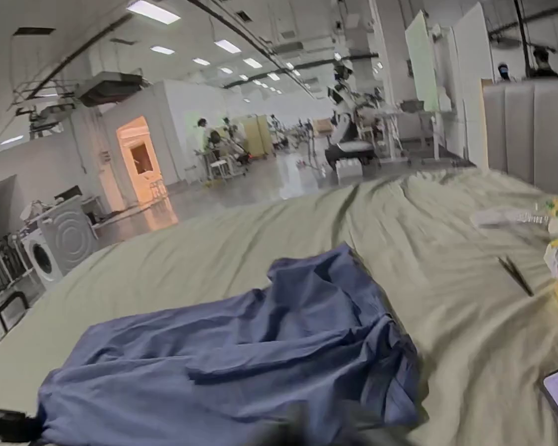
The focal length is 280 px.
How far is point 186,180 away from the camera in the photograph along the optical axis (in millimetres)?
7054

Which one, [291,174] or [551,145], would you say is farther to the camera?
[291,174]

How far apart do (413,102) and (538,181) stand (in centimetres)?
319.3

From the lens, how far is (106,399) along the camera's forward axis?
0.313 m

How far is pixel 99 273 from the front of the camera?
93.3 cm

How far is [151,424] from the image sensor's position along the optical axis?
25.7cm

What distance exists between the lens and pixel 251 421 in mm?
234

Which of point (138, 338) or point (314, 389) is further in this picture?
point (138, 338)

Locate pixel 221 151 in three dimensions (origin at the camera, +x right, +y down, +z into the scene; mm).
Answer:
(-1321, -1646, 6296)

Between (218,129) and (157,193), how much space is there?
235.0 cm

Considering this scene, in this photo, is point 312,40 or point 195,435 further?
point 312,40

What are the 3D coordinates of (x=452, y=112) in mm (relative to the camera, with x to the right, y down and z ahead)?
(2191, -1606, 3158)

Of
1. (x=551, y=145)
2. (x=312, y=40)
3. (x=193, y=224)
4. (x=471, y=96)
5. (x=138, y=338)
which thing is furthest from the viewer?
(x=312, y=40)

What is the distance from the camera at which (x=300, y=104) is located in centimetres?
684.6

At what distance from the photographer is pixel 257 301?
43.9 cm

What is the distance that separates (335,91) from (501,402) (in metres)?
4.185

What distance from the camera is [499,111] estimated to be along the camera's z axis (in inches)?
29.66

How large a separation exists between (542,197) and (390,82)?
542.3 centimetres

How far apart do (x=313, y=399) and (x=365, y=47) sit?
7644mm

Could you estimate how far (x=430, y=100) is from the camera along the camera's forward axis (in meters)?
3.220

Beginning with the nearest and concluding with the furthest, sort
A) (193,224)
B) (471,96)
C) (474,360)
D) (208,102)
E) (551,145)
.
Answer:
1. (474,360)
2. (551,145)
3. (193,224)
4. (471,96)
5. (208,102)

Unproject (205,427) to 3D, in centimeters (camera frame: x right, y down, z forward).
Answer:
(-8.9, 21.0, 24.2)

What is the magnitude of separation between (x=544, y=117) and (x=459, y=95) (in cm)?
291.7
